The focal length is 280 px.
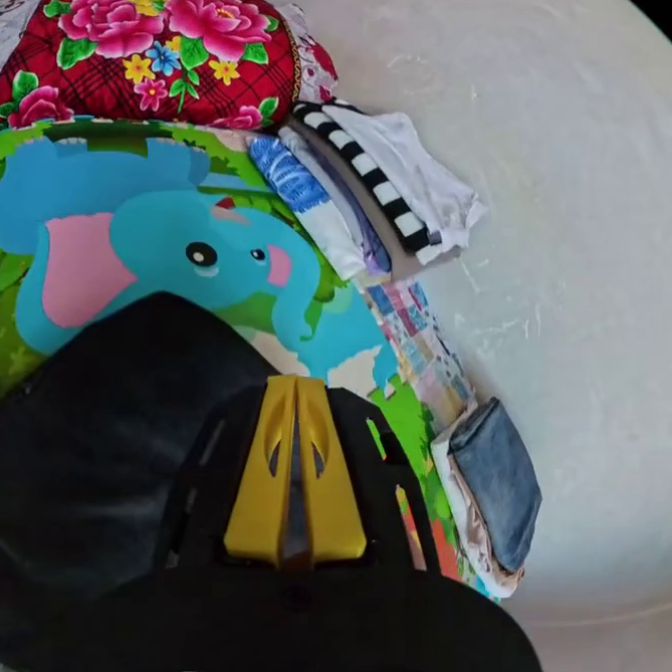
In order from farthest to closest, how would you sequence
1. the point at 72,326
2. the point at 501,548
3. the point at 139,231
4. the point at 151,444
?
the point at 501,548 > the point at 139,231 > the point at 72,326 > the point at 151,444

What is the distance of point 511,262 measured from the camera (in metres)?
0.614

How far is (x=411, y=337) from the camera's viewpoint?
644 millimetres

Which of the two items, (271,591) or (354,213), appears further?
(354,213)

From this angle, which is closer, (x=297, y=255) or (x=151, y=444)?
(x=151, y=444)

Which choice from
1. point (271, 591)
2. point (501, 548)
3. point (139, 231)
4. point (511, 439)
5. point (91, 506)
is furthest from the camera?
point (511, 439)

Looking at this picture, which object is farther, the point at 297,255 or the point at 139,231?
the point at 297,255

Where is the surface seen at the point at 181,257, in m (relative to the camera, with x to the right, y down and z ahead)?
(-0.193, -0.106, 0.321)

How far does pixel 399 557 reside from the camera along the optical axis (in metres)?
0.051

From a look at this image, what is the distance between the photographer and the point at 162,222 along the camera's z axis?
12.72 inches

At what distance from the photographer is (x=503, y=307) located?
0.653 meters

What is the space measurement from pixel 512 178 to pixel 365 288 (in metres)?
0.456

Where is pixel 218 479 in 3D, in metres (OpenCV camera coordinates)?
(-0.031, 0.038, 0.064)

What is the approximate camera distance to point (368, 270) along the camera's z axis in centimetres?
54.2

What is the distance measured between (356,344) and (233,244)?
0.822 ft

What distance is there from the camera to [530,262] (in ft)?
1.924

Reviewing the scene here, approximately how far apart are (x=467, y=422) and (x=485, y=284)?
350mm

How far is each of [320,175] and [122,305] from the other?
0.422 metres

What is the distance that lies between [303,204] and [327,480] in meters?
0.514

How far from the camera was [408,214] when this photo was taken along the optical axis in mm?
457

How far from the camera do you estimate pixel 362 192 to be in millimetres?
470

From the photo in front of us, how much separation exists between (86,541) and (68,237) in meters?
0.319

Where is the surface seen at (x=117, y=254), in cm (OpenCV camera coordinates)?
(-24.8, -10.6, 26.1)
